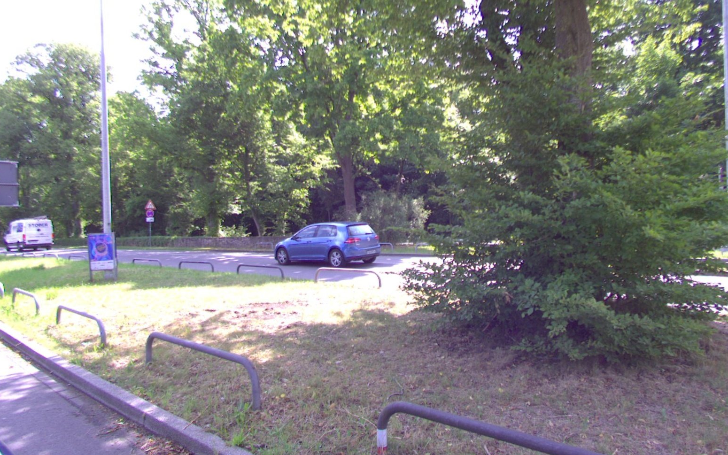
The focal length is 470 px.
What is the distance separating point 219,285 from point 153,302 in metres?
1.90

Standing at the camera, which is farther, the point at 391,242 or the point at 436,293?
the point at 391,242

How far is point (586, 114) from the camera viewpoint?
426 cm

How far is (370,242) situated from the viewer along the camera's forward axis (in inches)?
558

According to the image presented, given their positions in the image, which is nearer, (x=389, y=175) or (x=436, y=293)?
(x=436, y=293)

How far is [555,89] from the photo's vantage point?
4225 mm

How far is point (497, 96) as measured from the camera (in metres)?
4.41

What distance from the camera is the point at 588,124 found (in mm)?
4525

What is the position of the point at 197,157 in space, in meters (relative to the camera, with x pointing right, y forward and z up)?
(-11.61, 32.76, 4.76)

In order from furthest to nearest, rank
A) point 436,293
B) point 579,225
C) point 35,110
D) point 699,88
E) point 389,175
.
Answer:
point 35,110, point 389,175, point 436,293, point 699,88, point 579,225

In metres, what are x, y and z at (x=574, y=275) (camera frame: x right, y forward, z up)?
(2.06, 4.57, -0.46)

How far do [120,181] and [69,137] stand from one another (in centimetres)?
1078

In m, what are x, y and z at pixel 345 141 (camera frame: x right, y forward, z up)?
(-0.95, 23.85, 4.26)

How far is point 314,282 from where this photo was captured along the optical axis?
11001 millimetres

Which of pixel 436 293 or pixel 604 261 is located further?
pixel 436 293

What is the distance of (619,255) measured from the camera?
157 inches

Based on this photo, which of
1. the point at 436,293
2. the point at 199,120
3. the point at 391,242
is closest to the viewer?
the point at 436,293

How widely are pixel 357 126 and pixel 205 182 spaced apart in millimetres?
17885

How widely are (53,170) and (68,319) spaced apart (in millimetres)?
48973

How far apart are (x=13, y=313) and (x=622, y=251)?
8.78 metres

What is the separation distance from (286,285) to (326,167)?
23.0 m

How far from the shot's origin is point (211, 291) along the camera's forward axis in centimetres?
928

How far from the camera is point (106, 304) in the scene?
836 cm
